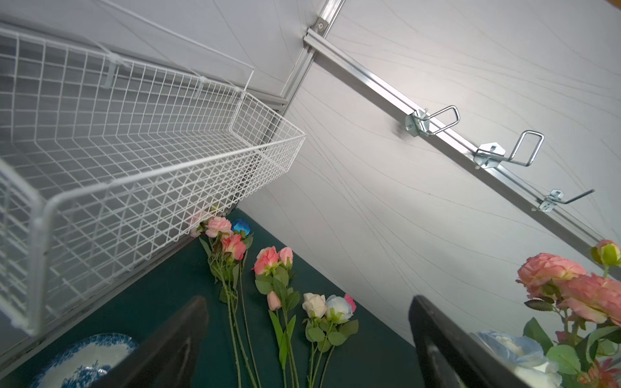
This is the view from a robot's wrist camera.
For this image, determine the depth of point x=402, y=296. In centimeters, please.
Looks like 73.5 centimeters.

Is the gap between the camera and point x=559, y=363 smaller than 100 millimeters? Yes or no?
no

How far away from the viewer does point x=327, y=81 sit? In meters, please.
Roughly 0.634 meters from the viewpoint.

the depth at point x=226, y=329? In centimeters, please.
Its depth is about 46.3 centimeters.

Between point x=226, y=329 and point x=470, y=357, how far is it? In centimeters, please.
The distance is about 51.3 centimeters.

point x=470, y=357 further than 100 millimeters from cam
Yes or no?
no

